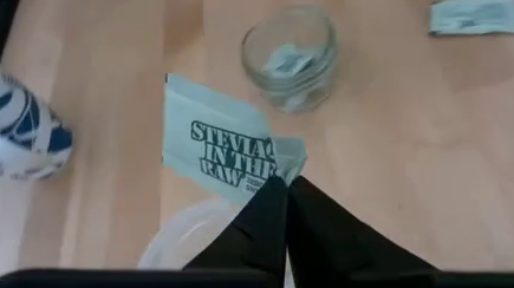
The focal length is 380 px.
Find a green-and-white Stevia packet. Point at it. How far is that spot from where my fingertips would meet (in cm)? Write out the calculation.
Where the fingertips would meet: pixel (287, 196), depth ~ 11.0 cm
Green-and-white Stevia packet: pixel (222, 150), depth ~ 11.1 cm
Forward = object depth - fingertip depth = 11.1 - 11.0 = 0.1 cm
Right of the fingertips ~ -1.9 cm
Down from the fingertips ~ -1.3 cm
Total distance = sqrt(forward**2 + right**2 + down**2) = sqrt(0.1**2 + (-1.9)**2 + (-1.3)**2) = 2.3 cm
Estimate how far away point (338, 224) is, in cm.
7.5
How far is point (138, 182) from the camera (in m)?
0.326
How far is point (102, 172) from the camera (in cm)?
34.5
